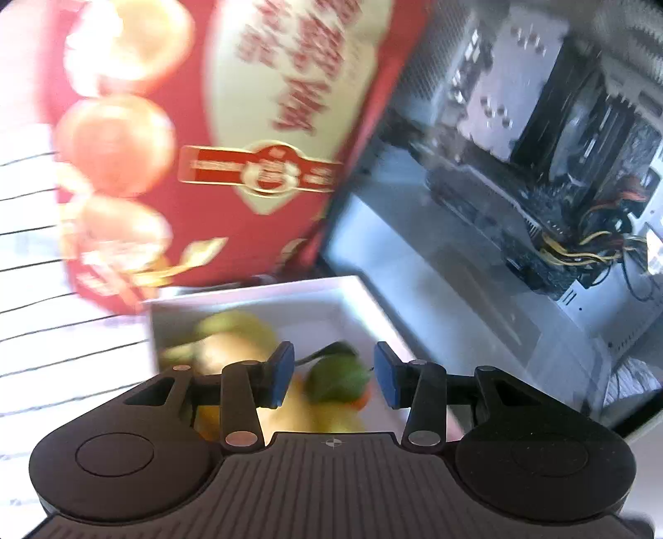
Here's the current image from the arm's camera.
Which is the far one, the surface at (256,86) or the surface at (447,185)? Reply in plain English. I'd go with the surface at (447,185).
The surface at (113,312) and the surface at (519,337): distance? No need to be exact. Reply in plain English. approx 14 in
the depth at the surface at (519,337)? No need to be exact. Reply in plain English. 9 in from the camera.
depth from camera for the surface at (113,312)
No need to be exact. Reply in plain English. Approximately 9 in.
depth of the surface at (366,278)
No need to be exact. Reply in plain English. Roughly 12 in.
